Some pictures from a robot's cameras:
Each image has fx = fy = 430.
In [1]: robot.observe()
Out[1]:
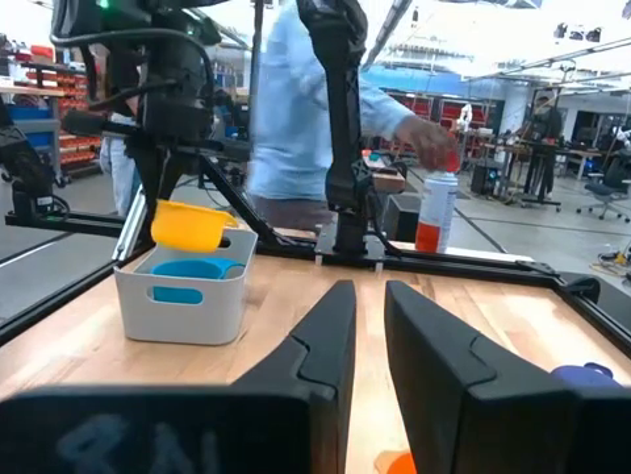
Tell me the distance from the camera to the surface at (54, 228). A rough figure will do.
773mm

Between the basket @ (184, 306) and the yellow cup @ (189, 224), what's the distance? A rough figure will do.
85mm

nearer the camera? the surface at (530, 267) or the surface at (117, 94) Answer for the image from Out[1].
The surface at (117, 94)

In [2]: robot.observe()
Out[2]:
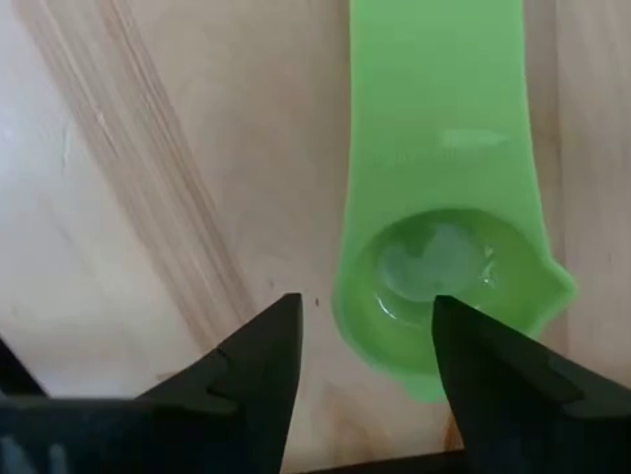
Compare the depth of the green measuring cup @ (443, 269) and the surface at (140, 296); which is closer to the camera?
The green measuring cup @ (443, 269)

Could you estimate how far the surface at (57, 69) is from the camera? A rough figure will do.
103mm

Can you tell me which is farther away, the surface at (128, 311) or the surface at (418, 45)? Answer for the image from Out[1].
The surface at (418, 45)

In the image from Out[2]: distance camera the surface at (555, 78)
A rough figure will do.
97mm

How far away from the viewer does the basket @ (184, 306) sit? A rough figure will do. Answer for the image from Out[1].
439mm

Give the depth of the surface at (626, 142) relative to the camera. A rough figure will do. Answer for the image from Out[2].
103mm

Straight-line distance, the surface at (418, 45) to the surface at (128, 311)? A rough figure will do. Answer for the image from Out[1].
4916mm

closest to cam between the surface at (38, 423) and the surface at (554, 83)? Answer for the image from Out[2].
The surface at (38, 423)

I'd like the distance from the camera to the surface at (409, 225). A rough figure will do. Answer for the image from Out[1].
2432mm

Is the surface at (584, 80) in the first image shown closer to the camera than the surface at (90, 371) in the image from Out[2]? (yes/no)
No

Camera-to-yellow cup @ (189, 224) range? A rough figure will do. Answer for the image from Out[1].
448mm

